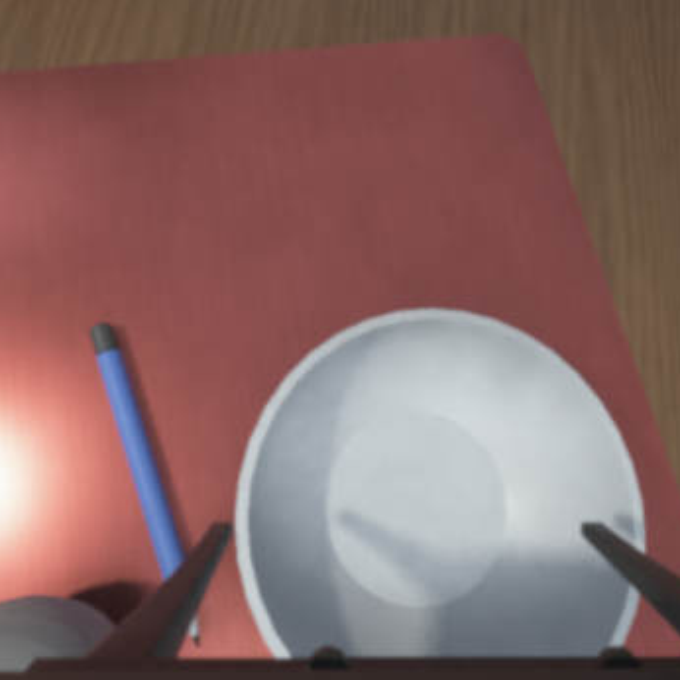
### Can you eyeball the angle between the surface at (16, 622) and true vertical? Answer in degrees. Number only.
26

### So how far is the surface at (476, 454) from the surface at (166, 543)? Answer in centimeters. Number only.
10.4

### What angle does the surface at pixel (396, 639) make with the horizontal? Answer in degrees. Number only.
42

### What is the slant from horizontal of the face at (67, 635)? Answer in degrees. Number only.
65

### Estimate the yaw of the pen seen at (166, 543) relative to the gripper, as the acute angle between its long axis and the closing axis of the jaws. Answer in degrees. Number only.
68

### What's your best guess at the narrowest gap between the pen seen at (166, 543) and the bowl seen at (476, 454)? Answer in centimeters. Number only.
2.8

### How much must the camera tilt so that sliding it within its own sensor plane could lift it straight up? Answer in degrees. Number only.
74

